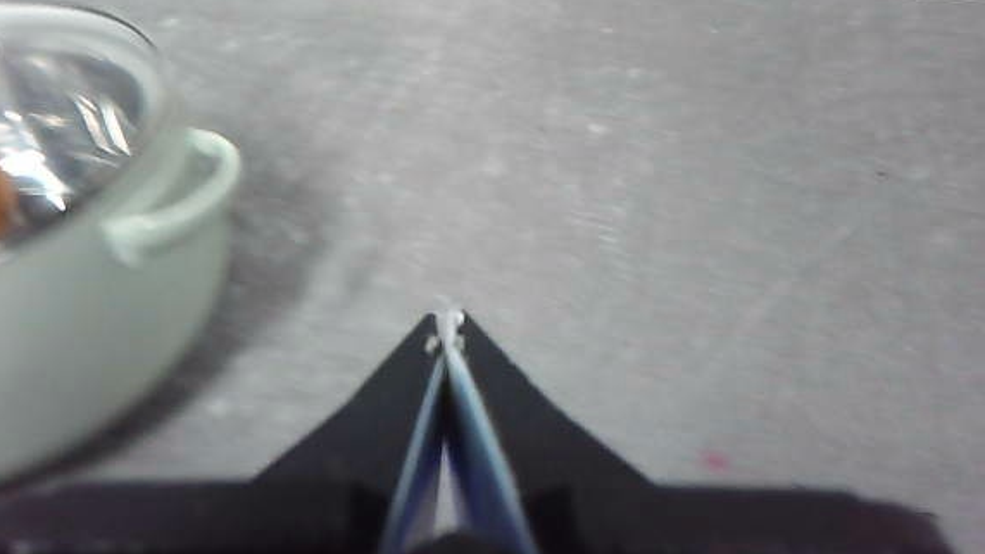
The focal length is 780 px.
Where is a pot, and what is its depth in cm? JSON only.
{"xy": [37, 330], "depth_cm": 30.9}
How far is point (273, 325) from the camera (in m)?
0.433
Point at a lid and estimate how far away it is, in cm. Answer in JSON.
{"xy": [43, 88], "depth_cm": 44.1}
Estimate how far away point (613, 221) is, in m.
0.486
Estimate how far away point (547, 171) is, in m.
0.528
